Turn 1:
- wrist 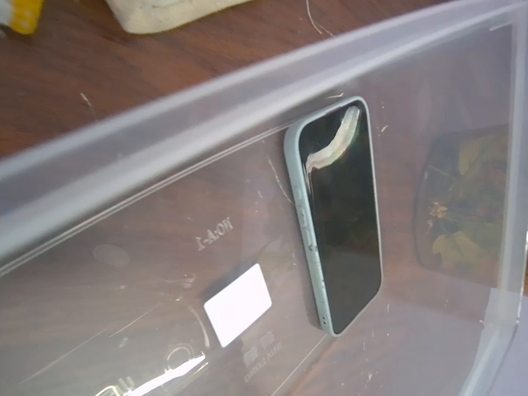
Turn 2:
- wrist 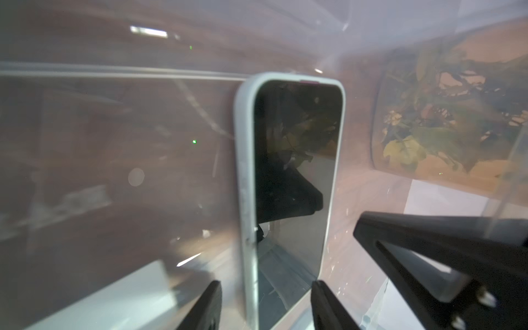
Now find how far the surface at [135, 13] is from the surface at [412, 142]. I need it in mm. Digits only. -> 246
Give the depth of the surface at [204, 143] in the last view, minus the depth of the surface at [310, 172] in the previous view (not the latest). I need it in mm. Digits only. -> -112
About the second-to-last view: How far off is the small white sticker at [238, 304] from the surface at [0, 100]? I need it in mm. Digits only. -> 136
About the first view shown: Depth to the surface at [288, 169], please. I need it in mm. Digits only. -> 186
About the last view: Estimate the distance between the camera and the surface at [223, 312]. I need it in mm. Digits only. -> 112
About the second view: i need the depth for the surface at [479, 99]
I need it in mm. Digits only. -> 157
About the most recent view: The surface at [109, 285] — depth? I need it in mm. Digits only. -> 67
